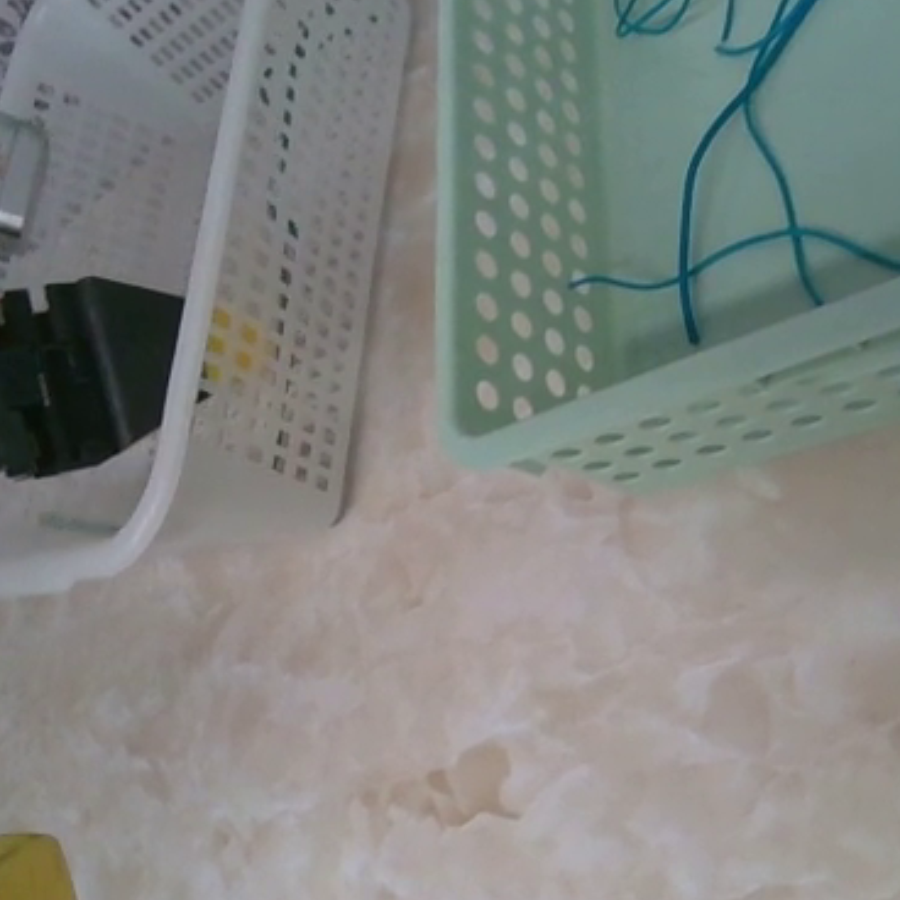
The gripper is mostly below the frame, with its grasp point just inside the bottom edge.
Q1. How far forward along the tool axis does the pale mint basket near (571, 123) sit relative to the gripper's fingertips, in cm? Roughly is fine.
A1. 31 centimetres from the fingertips.

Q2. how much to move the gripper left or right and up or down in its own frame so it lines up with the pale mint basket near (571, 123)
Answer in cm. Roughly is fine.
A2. It's 1 centimetre right and 5 centimetres up in the gripper's frame.

